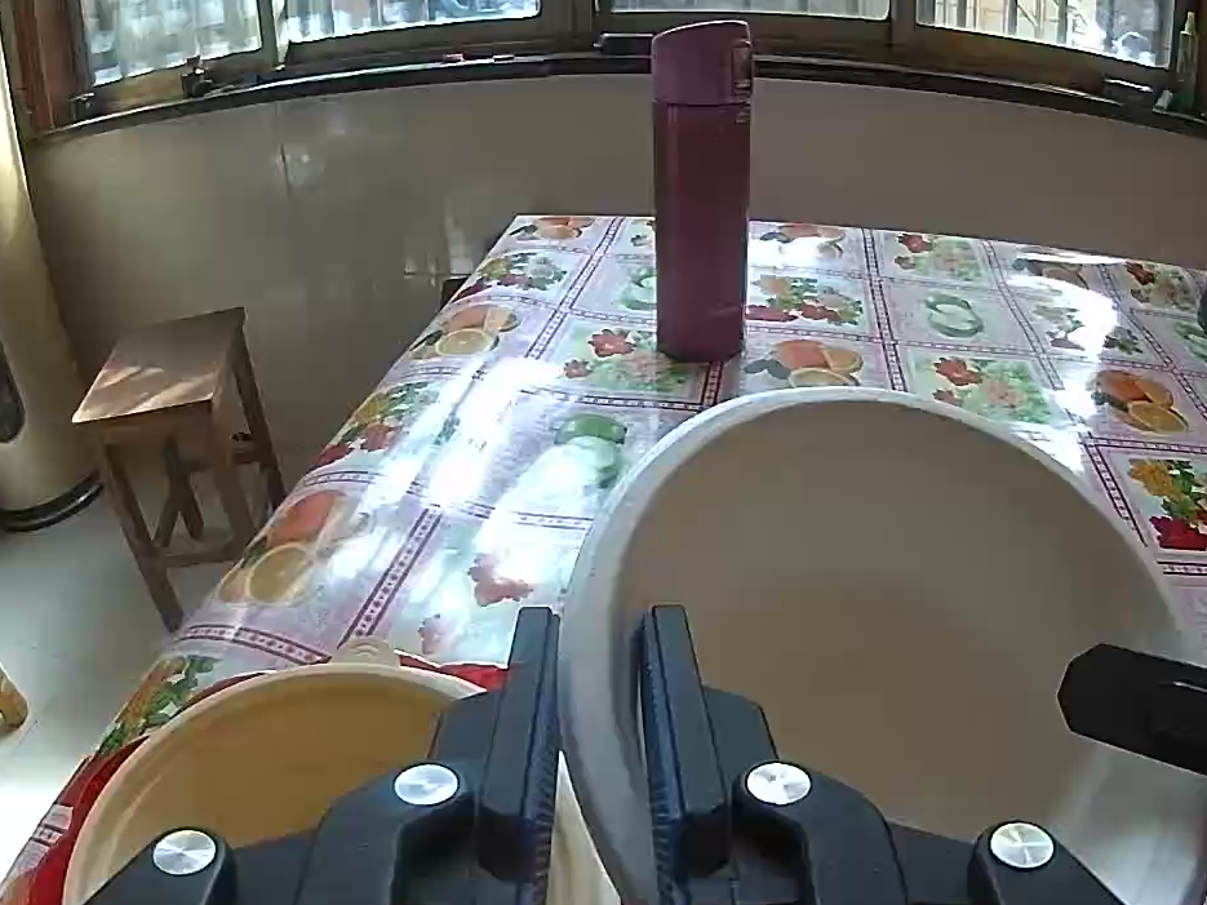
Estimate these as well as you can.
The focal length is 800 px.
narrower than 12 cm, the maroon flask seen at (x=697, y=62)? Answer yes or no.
Yes.

